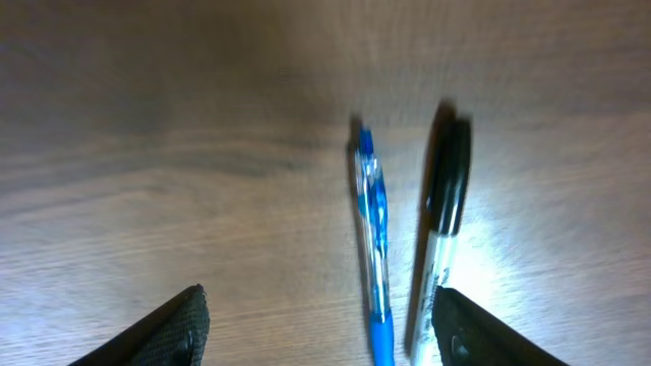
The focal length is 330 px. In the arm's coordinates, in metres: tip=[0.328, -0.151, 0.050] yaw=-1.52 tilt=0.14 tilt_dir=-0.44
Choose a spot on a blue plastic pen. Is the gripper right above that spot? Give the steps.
Blue plastic pen: pixel (371, 192)
Going straight down, the gripper lands at: (314, 217)
Offset right in the picture ≈ 0.026 m
Offset up in the picture ≈ 0.013 m
Picture right, in the arm's axes = (cos(yaw), sin(yaw)) = (cos(-1.52), sin(-1.52)) = (0.051, -0.999)
Picture up, in the arm's axes = (-sin(yaw), cos(yaw)) = (0.999, 0.051)
Move = offset right × picture right + offset up × picture up = 0.026 × (0.051, -0.999) + 0.013 × (0.999, 0.051) = (0.014, -0.025) m
Goal = tip + move = (0.328, -0.151) + (0.014, -0.025) = (0.342, -0.176) m
Distance to move = √(0.014² + (-0.025)²) = 0.029 m
Lined up (within 0.02 m)? 0.029 ≥ 0.02, so no
